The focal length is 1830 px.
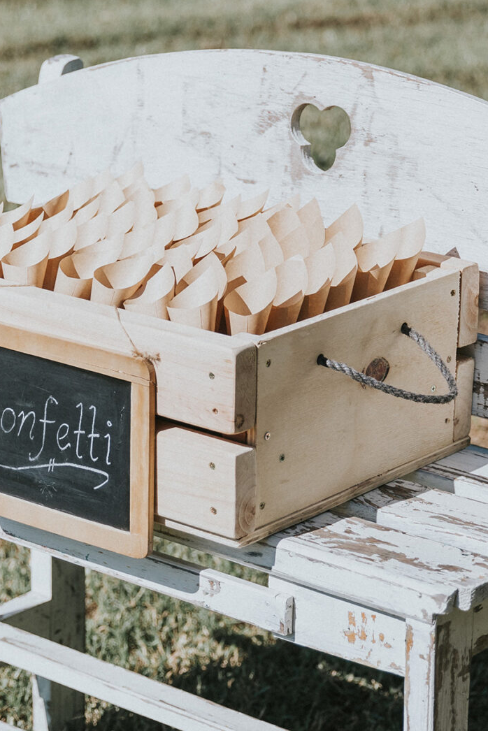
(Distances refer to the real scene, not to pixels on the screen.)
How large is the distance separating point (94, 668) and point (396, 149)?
0.94 m

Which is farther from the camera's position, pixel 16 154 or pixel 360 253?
pixel 16 154

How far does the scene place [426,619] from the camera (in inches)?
86.6

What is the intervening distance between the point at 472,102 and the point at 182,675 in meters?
1.50

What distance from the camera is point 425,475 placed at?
2570 millimetres

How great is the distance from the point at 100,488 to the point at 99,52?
18.3 ft

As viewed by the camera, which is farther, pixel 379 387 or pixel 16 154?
pixel 16 154

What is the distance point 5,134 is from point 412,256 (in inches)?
36.0

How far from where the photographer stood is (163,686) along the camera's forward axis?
2.82 meters

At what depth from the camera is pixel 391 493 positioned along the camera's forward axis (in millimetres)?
2511

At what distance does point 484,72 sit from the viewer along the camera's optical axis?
7444 mm

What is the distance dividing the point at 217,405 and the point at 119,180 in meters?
0.75

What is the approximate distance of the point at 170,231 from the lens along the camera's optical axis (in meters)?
2.63

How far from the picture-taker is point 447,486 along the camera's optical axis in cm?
254

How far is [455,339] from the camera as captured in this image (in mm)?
2550

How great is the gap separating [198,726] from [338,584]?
53 centimetres

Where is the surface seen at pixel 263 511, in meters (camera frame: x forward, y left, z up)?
(2.31, -0.02, -0.18)

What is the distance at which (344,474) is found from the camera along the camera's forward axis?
2.44m

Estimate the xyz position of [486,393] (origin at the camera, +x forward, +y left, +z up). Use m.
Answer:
(2.62, -0.35, -0.04)

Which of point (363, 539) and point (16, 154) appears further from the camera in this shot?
point (16, 154)

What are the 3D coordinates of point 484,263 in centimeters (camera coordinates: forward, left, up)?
(260, -34, 15)
